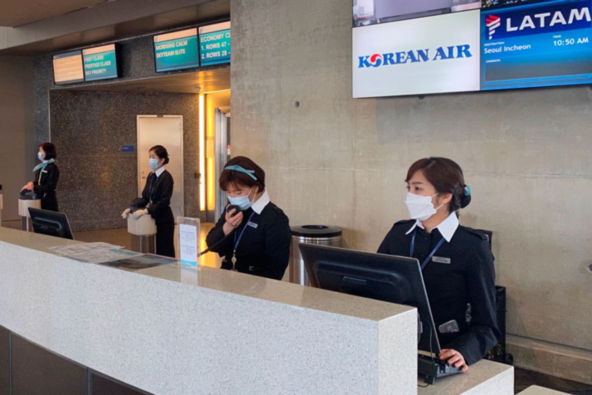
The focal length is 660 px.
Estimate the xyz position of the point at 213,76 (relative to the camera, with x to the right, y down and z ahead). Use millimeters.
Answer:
(-1125, -1660, 9070)

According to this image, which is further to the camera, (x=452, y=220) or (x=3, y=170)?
(x=3, y=170)

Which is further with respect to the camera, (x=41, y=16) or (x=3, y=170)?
(x=3, y=170)

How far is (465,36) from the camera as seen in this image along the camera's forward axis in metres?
4.50

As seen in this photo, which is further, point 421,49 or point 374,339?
point 421,49

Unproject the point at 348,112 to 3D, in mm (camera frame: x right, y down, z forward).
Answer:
(447, -718, 5590)

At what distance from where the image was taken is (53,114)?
1171 centimetres

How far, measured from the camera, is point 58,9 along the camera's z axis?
9.05 meters

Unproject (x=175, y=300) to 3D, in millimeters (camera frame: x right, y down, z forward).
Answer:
(-335, 285, 1836)

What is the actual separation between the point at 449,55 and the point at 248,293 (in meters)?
3.40

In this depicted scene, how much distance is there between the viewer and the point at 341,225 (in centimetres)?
568

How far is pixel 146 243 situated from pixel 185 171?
5.46 meters

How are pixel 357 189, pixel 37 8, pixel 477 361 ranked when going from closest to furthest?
pixel 477 361, pixel 357 189, pixel 37 8

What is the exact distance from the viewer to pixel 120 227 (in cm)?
1226

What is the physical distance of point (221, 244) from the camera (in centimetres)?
347

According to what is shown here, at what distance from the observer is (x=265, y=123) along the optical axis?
20.8ft

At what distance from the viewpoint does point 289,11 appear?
6023mm

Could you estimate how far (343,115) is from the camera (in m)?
5.63

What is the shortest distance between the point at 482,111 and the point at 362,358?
3589mm

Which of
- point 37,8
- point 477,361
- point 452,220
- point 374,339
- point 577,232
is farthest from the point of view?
point 37,8

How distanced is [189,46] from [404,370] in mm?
7590

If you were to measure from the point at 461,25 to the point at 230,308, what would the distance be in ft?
11.3

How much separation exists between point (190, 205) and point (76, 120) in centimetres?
254
